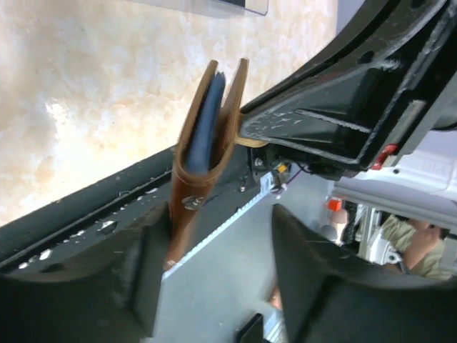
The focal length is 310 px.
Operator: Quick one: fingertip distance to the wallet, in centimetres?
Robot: About 4.1 centimeters
